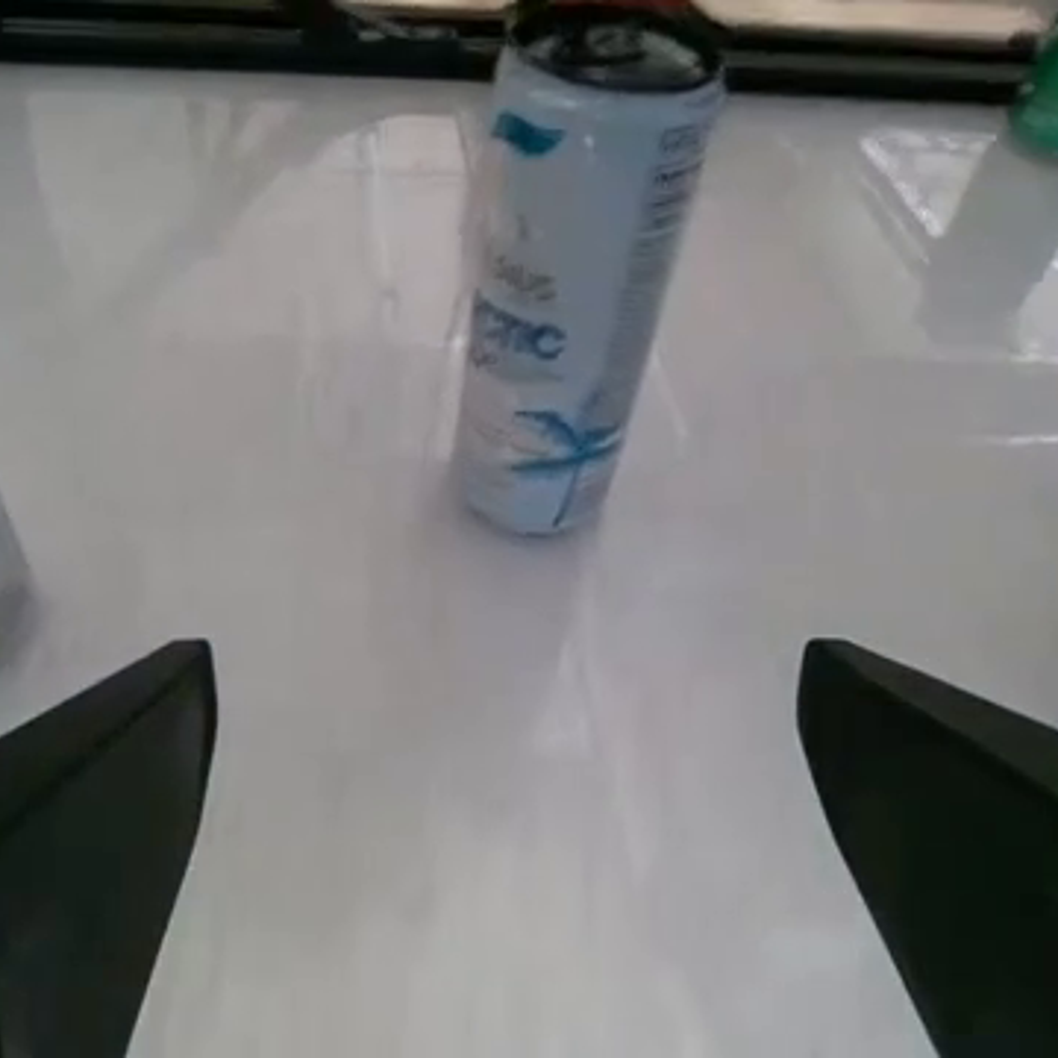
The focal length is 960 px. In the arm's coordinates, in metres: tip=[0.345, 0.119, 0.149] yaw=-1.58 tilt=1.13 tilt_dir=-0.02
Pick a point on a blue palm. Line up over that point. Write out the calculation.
Blue palm: at (574, 445)
Going straight down, the gripper lands: below the picture
Gap right in the picture ≈ 0.038 m
Gap up in the picture ≈ 0.161 m
Picture right, in the arm's axes = (cos(yaw), sin(yaw)) = (cos(-1.58), sin(-1.58)) = (-0.009, -1.000)
Picture up, in the arm's axes = (-sin(yaw), cos(yaw)) = (1.000, -0.009)
Move = gap right × picture right + gap up × picture up = 0.038 × (-0.009, -1.000) + 0.161 × (1.000, -0.009) = (0.161, -0.039) m
New position = tip + move = (0.345, 0.119) + (0.161, -0.039) = (0.506, 0.080) m
Length of the move = √(0.161² + (-0.039)²) = 0.166 m
Already lined up (within 0.02 m)? 0.166 ≥ 0.02, so no
